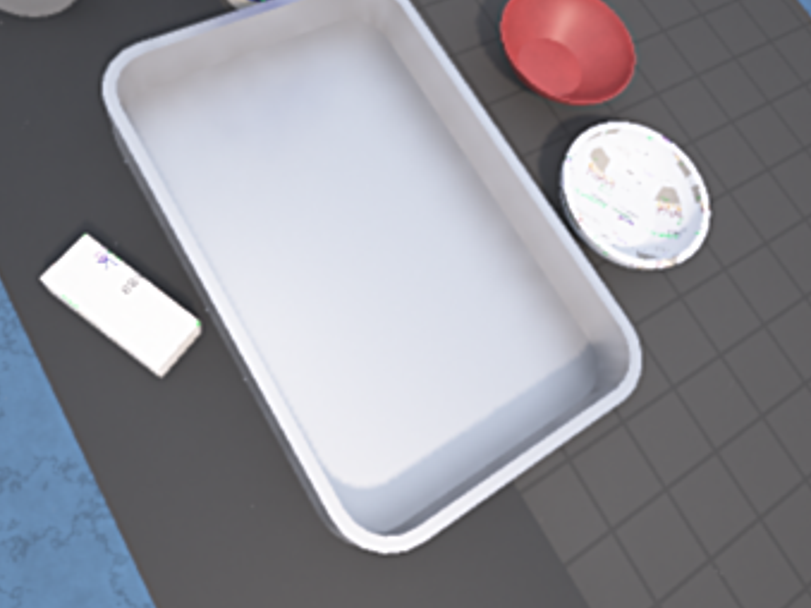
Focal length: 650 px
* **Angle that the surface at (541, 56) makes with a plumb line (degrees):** 90
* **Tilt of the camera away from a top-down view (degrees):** 23
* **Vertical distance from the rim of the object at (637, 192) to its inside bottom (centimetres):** 2.6
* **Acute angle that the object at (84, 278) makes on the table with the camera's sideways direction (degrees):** 34
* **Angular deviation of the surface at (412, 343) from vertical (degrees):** 90
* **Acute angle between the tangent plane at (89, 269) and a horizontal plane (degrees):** 0
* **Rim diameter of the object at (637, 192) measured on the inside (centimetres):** 10.3
